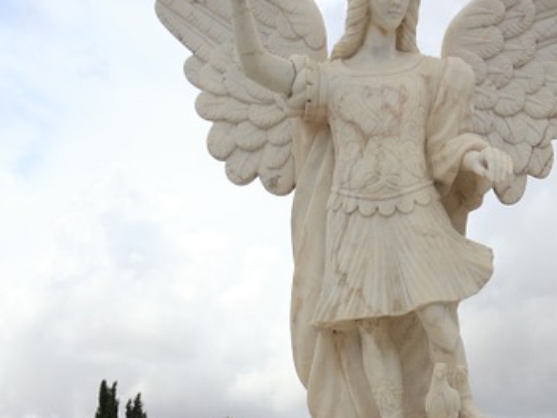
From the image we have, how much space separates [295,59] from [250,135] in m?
0.88

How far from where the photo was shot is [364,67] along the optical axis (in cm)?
609

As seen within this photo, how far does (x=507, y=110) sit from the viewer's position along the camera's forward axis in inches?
256

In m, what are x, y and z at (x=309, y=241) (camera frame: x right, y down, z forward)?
(0.19, 0.19, 6.25)

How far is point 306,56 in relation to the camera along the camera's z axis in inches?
247

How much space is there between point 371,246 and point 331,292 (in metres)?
0.35

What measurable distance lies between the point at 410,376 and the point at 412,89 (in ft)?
5.30

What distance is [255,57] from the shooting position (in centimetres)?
569

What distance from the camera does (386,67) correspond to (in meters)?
6.03

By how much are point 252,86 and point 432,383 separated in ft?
7.32

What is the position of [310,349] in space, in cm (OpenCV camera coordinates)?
(20, 83, 633)

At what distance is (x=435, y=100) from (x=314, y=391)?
1.85 meters

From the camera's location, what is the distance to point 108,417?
25.5m

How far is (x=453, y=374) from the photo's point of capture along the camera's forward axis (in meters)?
5.66

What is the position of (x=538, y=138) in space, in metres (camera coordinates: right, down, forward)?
(1.61, -0.44, 6.52)

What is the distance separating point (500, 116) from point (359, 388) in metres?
1.88

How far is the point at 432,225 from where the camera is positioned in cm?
575

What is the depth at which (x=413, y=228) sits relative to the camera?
5696 mm
